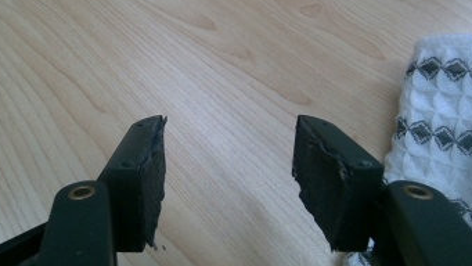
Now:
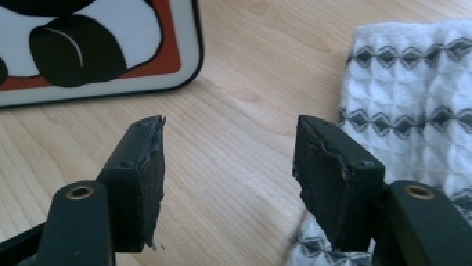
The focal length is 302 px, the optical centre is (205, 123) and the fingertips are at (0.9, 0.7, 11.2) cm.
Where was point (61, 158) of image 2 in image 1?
[108, 148]
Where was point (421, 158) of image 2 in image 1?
out of view
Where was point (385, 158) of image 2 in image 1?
[447, 172]
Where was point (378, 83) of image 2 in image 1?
[443, 96]
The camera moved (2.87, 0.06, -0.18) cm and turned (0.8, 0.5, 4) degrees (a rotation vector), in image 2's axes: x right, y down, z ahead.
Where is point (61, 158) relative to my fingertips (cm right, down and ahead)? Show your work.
Match in image 1: (108, 148)
Lens distortion: small
With the camera's turn undone = (108, 148) rotated by (-0.8, -0.5, -4) degrees = (107, 159)
Parallax in x = 107 - 61 = 46 px
Pixels from centre = 107 - 205 = -98 px
Depth = (focal length × move right - pixels from centre × move ahead) / parallax = (302 × 2.87 - (-98) × (-0.18)) / 46 = (866.74 - 17.64) / 46 = 849.1 / 46 = 18.5 cm
Right of the camera = (x - centre x) × depth / focal length = (61 - 205) × 18.5 / 302 = -8.8 cm
Down from the camera = (y - centre y) × depth / focal length = (158 - 123) × 18.5 / 302 = 2.1 cm
Offset = (right, down, depth) - fingertips = (-8.8, 2.1, 18.5) - (0.9, 0.7, 11.2) = (-9.7, 1.4, 7.3) cm
Is that point where the fingertips would close? no
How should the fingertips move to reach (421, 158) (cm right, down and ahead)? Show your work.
Match in image 1: out of view, so can't triangulate
Depth by eye ≈ 13.2 cm
Right of the camera = (x - centre x) × depth / focal length = (421 - 205) × 13.2 / 302 = 9.4 cm
Down from the camera = (y - centre y) × depth / focal length = (158 - 123) × 13.2 / 302 = 1.5 cm
Offset = (right, down, depth) - fingertips = (9.4, 1.5, 13.2) - (0.9, 0.7, 11.2) = (8.5, 0.8, 2.0) cm
Is that point where the fingertips would close? no
